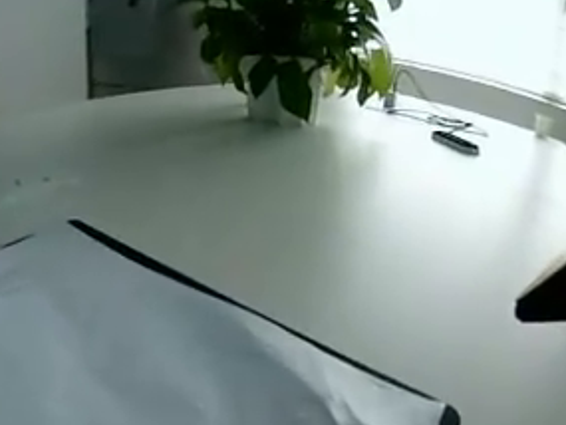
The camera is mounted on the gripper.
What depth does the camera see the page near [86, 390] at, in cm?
15.2 centimetres
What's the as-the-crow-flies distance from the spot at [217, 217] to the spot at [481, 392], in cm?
24.7 centimetres
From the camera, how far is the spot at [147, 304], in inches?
8.6 inches
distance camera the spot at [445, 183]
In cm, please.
52.9 centimetres
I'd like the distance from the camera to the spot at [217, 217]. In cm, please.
35.2 centimetres
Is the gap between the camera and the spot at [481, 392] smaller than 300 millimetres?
yes
